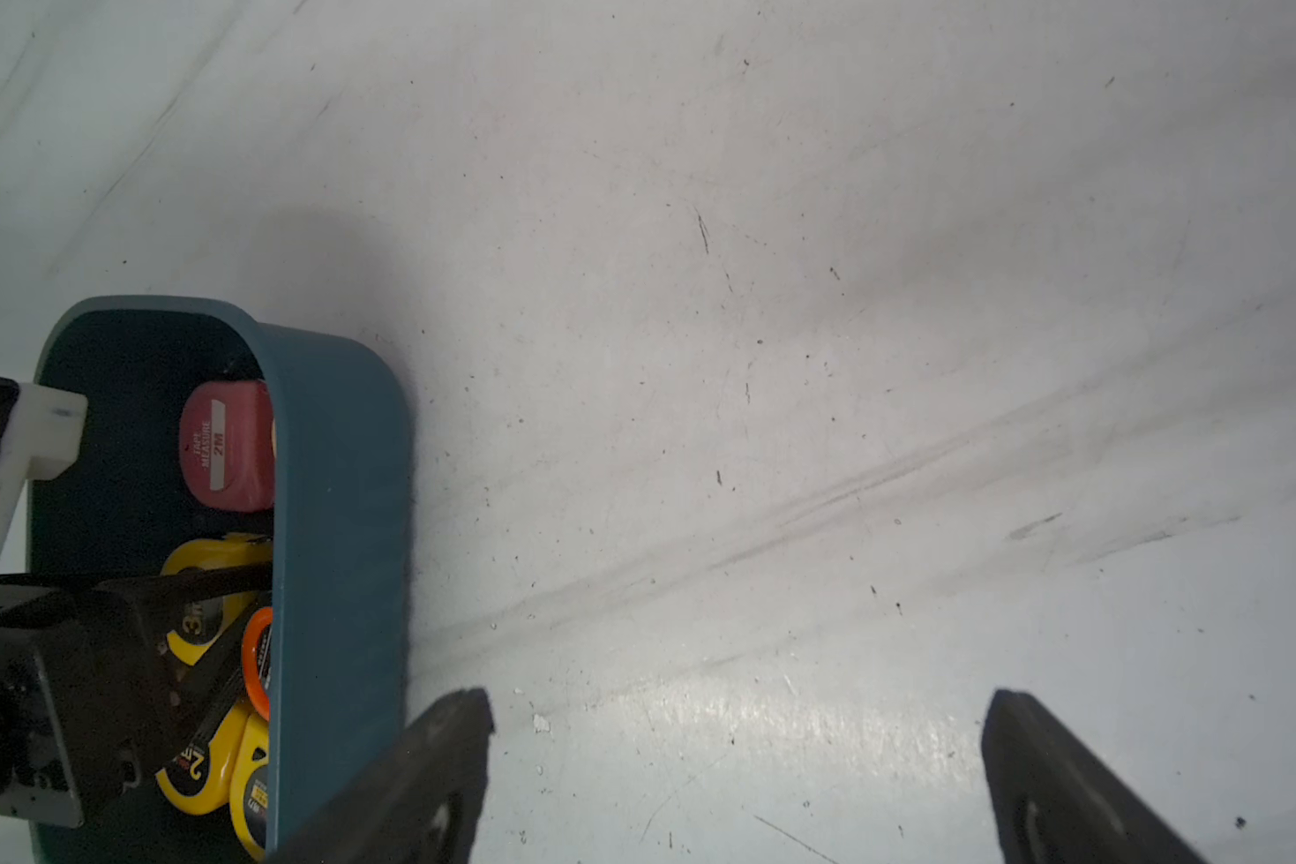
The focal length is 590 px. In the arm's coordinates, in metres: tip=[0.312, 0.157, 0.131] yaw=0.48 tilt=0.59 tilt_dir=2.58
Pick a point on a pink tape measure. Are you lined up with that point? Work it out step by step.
Pink tape measure: pixel (223, 446)
Where the gripper would land: (848, 558)
Error right in the image ≈ -0.288 m
Error up in the image ≈ 0.032 m
Image right, in the arm's axes = (cos(yaw), sin(yaw)) = (cos(0.48), sin(0.48)) = (0.887, 0.462)
Image up, in the arm's axes = (-sin(yaw), cos(yaw)) = (-0.462, 0.887)
Move = error right × image right + error up × image up = -0.288 × (0.887, 0.462) + 0.032 × (-0.462, 0.887) = (-0.270, -0.105) m
New position = tip + move = (0.312, 0.157) + (-0.270, -0.105) = (0.042, 0.052) m
Distance to move = √((-0.270)² + (-0.105)²) = 0.290 m
Lined up (within 0.02 m)? 0.290 ≥ 0.02, so no
